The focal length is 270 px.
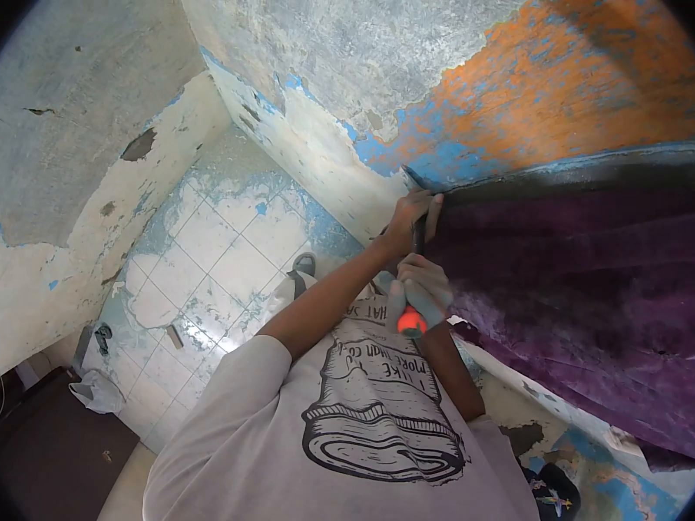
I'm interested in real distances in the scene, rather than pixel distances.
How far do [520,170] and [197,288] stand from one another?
154.8 centimetres

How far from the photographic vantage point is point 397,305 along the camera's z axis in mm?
289

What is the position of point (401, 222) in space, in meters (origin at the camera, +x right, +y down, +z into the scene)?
(0.085, -0.061, 0.419)

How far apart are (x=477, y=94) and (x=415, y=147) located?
7.10 inches

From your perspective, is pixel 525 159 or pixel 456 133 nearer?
pixel 525 159

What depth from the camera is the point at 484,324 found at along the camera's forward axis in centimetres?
65.8

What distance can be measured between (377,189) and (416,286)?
444 mm

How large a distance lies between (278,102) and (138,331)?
1542 mm

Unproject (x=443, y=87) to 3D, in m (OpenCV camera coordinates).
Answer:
(0.109, -0.200, 0.245)

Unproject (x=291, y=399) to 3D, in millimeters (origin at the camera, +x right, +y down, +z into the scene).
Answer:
(-61, 150, 257)

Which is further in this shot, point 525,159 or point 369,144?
point 369,144

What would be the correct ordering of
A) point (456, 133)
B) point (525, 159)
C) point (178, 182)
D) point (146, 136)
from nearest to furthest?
point (525, 159) → point (456, 133) → point (146, 136) → point (178, 182)

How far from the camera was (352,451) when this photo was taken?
0.19 meters

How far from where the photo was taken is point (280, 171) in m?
1.39

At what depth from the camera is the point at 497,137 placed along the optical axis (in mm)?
250

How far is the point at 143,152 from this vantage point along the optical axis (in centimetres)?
79.4

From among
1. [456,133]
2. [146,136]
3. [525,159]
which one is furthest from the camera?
[146,136]

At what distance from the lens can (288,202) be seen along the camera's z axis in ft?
4.66

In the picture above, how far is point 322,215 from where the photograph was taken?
4.776 ft

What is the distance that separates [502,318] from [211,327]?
1.45m

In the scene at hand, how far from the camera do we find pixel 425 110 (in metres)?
0.31

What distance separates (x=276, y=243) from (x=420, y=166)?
3.665ft
